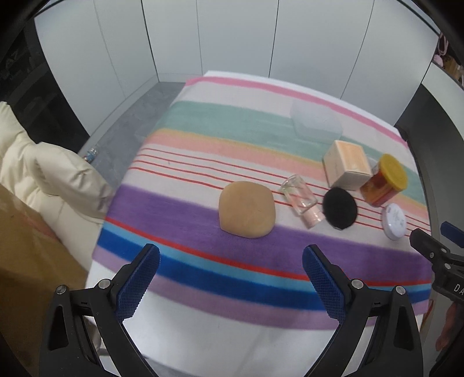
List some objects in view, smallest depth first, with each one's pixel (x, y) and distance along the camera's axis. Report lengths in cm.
- small cardboard box: [346, 164], 18.0 cm
- beige rounded pad: [246, 209], 18.5 cm
- clear glass bottle: [296, 191], 19.2 cm
- black round disc: [340, 208], 19.2 cm
- translucent plastic container: [312, 122], 23.9 cm

